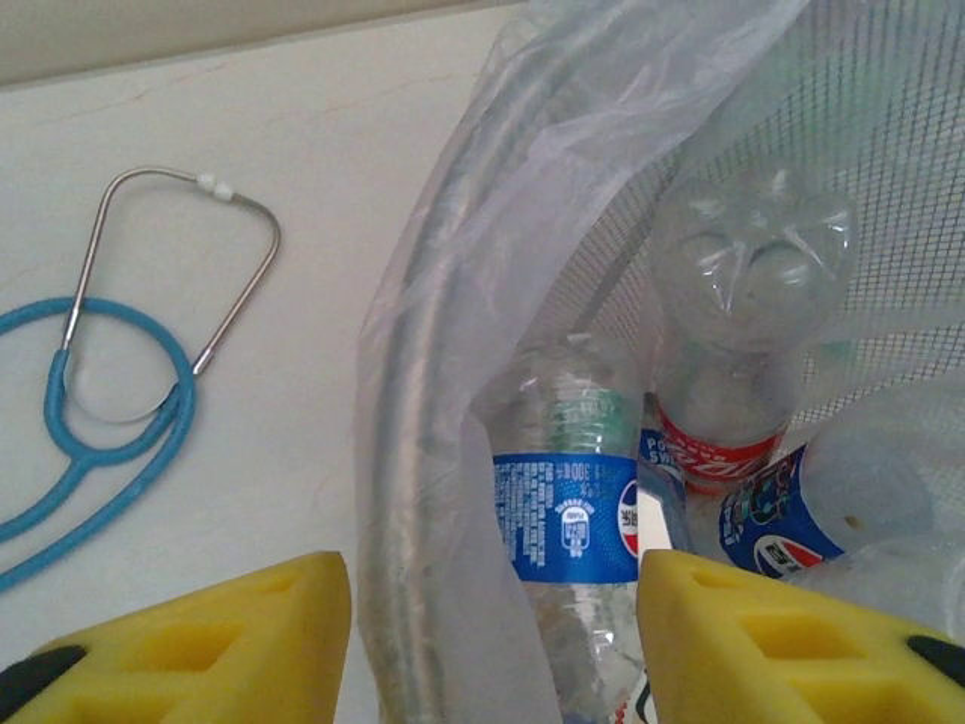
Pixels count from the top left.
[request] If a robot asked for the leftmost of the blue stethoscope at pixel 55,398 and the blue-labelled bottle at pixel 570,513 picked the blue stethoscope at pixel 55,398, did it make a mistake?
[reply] no
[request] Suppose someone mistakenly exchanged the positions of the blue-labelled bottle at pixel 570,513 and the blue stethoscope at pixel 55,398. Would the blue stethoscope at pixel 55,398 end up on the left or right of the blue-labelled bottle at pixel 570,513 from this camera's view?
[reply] right
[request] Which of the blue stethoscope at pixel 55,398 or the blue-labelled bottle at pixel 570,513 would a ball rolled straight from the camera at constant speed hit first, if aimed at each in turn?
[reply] the blue-labelled bottle
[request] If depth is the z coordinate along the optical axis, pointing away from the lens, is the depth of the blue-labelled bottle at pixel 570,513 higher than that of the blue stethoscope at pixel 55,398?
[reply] no
